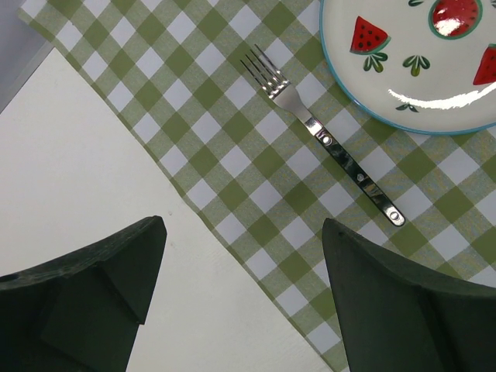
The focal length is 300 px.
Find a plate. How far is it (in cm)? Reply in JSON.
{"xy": [414, 61], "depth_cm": 26.4}
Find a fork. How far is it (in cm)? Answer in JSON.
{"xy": [280, 89], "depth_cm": 29.6}
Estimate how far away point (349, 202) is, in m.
0.290
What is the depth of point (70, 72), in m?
0.347
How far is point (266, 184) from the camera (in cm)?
30.6
